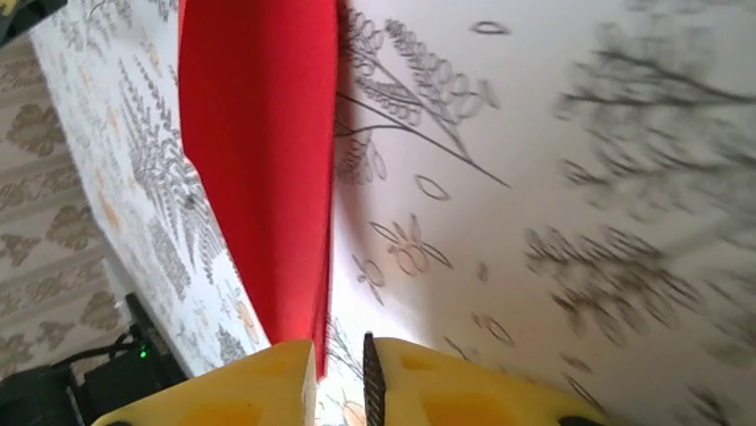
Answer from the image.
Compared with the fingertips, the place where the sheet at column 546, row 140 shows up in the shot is higher.
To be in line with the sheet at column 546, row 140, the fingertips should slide 2.3 cm right.
